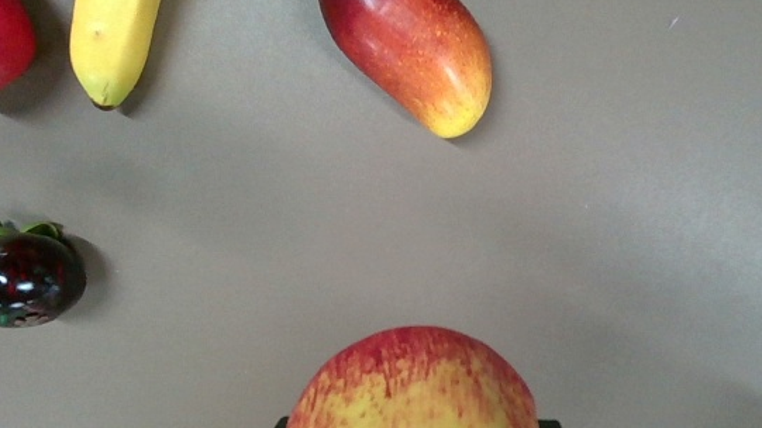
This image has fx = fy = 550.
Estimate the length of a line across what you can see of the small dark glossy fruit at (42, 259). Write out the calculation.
Physical size: about 6.5 cm
Edges: (42, 223), (42, 324)
Size in the image = 324 - 223 = 101 px
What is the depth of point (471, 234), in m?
0.361
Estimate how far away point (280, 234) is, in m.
0.359
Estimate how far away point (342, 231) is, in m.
0.359
